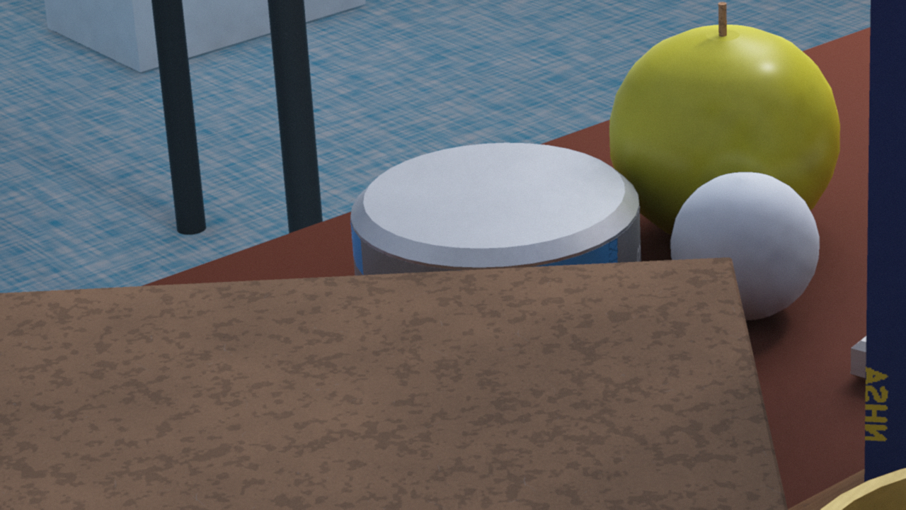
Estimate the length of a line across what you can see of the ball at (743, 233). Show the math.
Physical size: about 4.2 cm
Opposite edges: (693, 192), (807, 285)
Apparent size = sqrt((807 - 693)^2 + (285 - 192)^2) = 147 px
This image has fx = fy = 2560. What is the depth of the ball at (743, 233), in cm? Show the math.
Depth = focal length * physical size / apparent size = 2560 * 4.2 / 147 = 73.1 cm
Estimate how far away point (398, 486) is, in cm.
57.3
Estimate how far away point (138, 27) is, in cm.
280.4
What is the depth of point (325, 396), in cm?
61.4
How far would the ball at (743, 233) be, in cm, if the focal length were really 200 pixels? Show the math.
Depth = focal length * physical size / apparent size = 200 * 4.2 / 147 = 5.7 cm
